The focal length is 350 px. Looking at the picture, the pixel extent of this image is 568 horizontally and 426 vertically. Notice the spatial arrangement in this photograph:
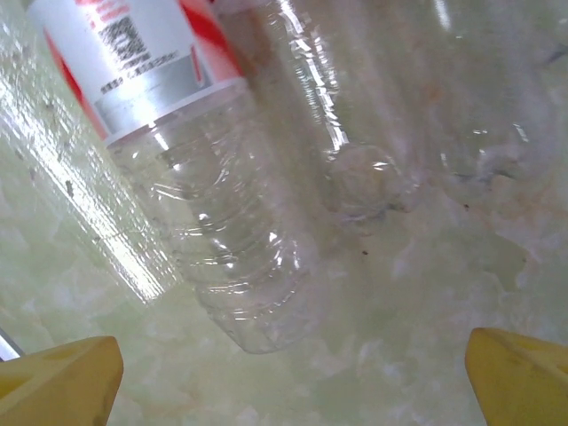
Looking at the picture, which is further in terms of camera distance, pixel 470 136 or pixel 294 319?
pixel 470 136

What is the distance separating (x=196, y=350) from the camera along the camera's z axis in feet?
0.68

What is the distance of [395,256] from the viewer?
21.6 centimetres

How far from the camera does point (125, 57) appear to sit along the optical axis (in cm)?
11.2

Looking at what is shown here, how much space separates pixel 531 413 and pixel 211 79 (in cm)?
12.6

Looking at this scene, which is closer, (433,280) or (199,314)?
(199,314)

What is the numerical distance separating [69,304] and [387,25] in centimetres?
23.1

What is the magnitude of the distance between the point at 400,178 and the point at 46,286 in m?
0.19

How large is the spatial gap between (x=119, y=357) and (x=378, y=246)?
15.9cm

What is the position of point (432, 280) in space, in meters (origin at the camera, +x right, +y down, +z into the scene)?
(0.095, 0.044, 0.225)

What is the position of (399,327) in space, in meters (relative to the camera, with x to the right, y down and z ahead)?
(0.075, 0.076, 0.228)

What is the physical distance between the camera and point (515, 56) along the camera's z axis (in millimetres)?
200

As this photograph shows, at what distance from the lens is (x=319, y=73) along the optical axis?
14.3cm

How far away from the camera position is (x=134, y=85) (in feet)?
0.37

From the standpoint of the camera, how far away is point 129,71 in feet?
0.37

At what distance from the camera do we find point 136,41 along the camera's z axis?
4.37 inches
